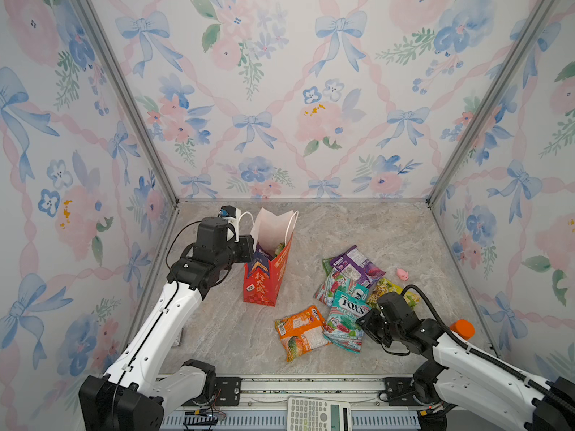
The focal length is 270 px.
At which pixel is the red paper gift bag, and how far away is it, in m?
(271, 234), 0.910 m
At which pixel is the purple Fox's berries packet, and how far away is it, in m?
(261, 259), 0.751 m
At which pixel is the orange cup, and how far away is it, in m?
(464, 328), 0.766 m
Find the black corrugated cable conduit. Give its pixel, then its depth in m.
(492, 362), 0.503 m
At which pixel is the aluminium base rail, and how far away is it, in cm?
(250, 401), 74.0 cm
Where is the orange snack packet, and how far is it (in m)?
(306, 330), 0.842 m
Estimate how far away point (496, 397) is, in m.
0.534
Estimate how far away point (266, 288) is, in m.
0.853
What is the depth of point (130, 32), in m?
0.767
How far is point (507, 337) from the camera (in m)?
0.838
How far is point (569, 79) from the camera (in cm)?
66.6
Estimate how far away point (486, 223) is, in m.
0.936
